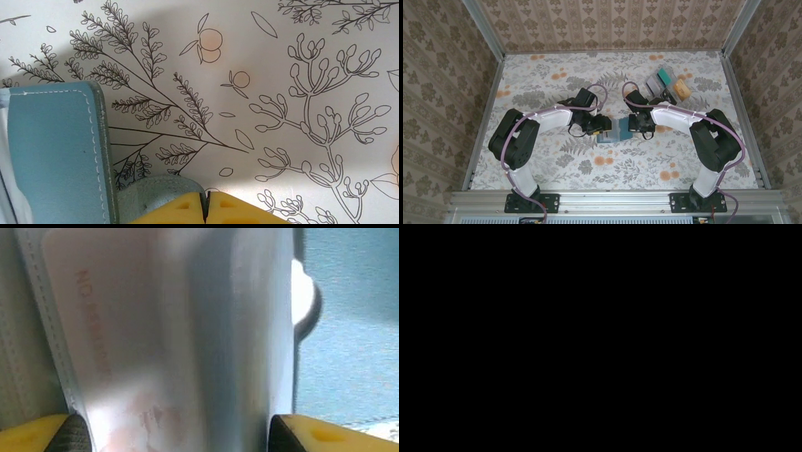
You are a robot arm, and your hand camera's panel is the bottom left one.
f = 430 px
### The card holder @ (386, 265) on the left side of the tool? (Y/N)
N

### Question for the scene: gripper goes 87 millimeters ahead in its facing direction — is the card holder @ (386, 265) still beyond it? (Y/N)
N

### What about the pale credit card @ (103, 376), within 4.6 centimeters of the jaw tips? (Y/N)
Y

